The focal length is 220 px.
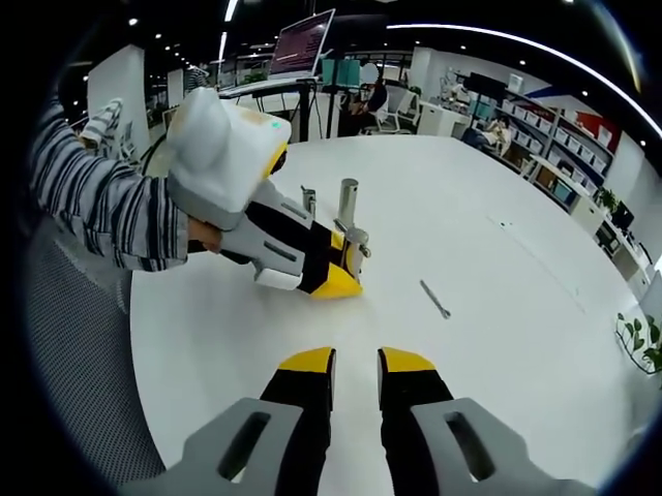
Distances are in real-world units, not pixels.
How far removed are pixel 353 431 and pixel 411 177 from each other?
438 millimetres

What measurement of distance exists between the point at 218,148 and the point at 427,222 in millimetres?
292

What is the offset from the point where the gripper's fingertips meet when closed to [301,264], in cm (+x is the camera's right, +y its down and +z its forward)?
(-3.6, -5.3, 3.4)

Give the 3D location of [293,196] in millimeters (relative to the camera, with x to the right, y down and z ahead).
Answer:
(-79, -86, 325)

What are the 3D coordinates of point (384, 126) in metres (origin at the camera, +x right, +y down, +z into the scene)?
(0.454, -1.443, 2.182)

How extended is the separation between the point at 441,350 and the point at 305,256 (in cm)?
14.7

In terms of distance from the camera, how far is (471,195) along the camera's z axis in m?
0.41

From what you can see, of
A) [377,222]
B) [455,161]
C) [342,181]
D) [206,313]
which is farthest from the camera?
[455,161]

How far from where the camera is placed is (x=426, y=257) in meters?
0.26

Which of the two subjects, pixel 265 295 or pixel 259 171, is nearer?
pixel 259 171

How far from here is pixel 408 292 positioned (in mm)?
218

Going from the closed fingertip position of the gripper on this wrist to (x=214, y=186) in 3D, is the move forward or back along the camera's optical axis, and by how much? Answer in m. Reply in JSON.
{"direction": "back", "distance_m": 0.025}

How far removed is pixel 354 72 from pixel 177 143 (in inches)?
71.44

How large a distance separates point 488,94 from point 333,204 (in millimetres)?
3867

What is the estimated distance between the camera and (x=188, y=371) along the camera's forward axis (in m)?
0.13

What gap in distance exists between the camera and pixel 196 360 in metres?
0.14

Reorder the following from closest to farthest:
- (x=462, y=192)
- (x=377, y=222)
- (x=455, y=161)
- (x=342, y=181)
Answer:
1. (x=342, y=181)
2. (x=377, y=222)
3. (x=462, y=192)
4. (x=455, y=161)

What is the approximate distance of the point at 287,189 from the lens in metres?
0.34

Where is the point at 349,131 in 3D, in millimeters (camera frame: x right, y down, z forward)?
(49, -1287, 2080)

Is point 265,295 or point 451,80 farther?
point 451,80

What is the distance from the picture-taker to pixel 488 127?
114.11 inches

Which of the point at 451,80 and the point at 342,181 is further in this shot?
the point at 451,80

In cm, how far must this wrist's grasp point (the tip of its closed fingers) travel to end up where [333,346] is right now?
5.1

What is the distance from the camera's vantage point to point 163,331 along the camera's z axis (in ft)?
0.50

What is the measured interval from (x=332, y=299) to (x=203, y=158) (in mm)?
162

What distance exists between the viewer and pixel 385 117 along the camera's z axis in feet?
6.85

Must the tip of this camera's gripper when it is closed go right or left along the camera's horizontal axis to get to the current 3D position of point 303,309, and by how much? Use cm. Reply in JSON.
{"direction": "left", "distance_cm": 4.1}
